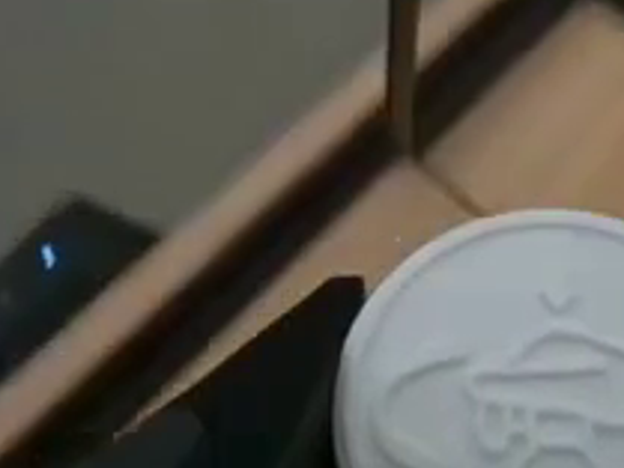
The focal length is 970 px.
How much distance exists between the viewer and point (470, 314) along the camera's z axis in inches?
3.43

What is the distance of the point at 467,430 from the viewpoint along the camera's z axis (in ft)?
0.270

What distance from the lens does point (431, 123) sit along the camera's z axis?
341 millimetres

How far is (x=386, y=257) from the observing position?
28.3 centimetres

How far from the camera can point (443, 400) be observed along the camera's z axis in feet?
0.275

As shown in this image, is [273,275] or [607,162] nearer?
[273,275]

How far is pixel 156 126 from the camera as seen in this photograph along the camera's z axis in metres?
1.342

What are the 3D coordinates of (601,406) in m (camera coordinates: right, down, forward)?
(0.025, 0.015, 0.081)

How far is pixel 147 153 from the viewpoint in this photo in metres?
1.330

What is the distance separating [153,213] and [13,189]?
187 millimetres

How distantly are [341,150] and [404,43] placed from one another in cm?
9.4

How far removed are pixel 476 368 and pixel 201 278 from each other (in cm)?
23.3

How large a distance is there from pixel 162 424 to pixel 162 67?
1.336m

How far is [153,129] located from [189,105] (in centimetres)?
5.8

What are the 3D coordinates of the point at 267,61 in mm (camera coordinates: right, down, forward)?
(-59, -243, 1366)

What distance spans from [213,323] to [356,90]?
102 mm

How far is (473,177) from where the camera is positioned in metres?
0.342

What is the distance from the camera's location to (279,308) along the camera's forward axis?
0.910 ft

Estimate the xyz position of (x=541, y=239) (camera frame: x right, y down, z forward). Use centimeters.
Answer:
(2.2, 0.1, 9.0)
